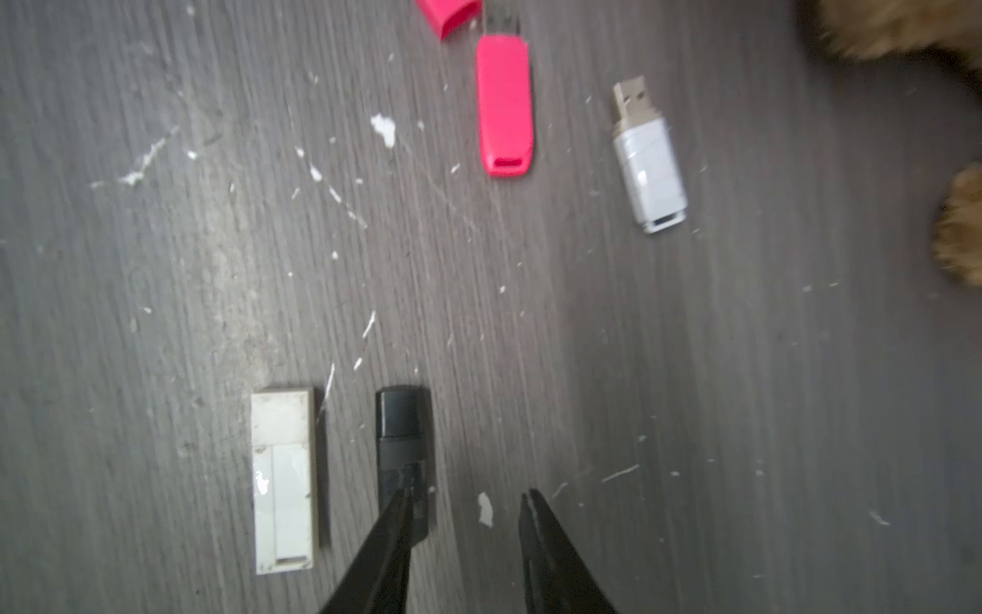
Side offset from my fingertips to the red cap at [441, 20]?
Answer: left: 0.5 inches
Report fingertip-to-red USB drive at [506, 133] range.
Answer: 4.4 inches
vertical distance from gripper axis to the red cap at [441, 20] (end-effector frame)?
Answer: up: 4.6 inches
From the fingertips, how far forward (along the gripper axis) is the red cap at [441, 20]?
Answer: 3.3 inches
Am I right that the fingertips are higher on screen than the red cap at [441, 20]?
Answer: no
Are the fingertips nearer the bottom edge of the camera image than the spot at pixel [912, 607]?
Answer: no
